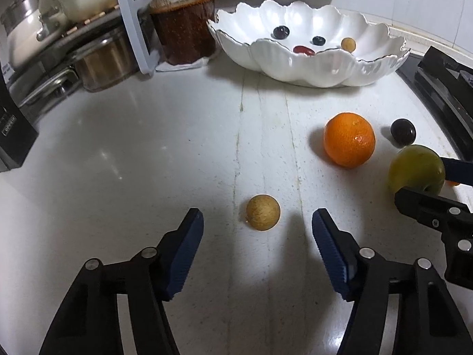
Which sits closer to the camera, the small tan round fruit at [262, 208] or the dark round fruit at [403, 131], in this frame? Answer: The small tan round fruit, it seems.
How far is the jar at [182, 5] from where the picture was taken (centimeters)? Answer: Roughly 22.0 cm.
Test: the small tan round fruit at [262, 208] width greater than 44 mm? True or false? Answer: False.
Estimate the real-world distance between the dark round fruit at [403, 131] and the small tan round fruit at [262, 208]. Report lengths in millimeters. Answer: About 155 mm, straight-line.
